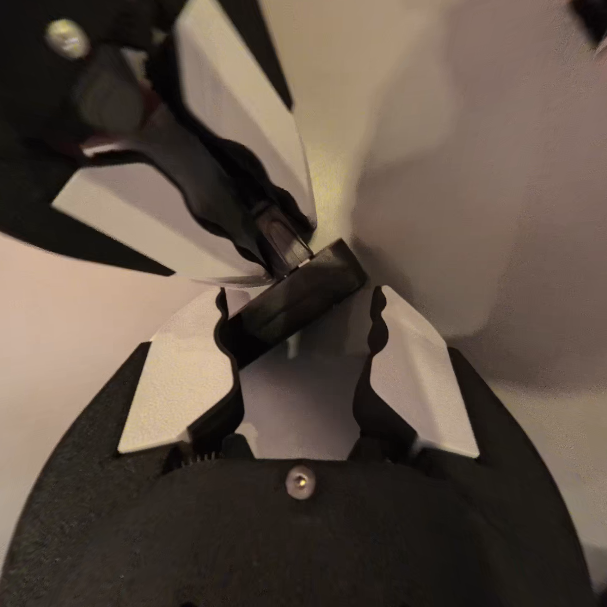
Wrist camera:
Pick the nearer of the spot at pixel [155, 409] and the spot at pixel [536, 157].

The spot at pixel [155, 409]

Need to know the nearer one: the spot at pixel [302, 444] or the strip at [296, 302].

The strip at [296, 302]

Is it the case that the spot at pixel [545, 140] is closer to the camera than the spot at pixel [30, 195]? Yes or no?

No

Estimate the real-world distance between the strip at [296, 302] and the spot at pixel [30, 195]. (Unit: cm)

9.1 cm

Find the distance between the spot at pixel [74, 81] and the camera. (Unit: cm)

6.1 cm

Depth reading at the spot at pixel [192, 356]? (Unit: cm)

8.2 cm

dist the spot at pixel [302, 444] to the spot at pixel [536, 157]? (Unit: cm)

21.8 cm

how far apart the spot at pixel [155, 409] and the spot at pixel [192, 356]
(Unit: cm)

1.9 cm

